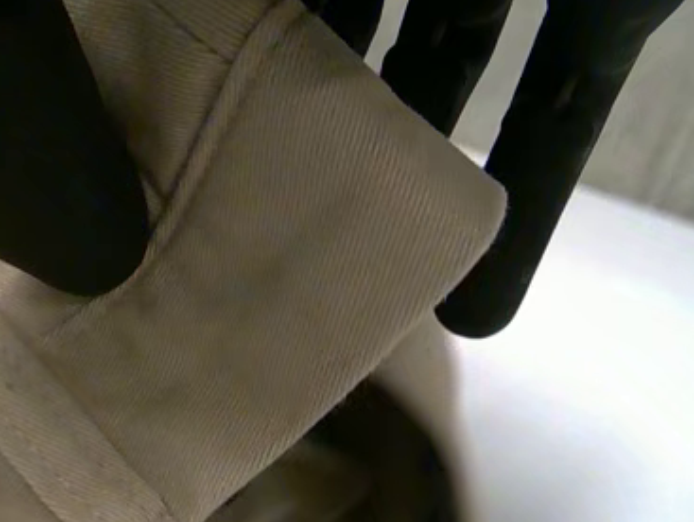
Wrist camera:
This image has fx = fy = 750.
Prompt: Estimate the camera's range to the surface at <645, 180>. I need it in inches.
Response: 22.0 in

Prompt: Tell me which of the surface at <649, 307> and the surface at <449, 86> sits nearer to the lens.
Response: the surface at <449, 86>

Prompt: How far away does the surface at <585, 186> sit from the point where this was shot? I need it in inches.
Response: 23.0 in

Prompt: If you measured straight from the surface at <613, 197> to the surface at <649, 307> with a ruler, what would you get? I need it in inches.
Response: 6.2 in

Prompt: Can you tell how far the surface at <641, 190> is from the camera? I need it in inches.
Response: 22.1 in

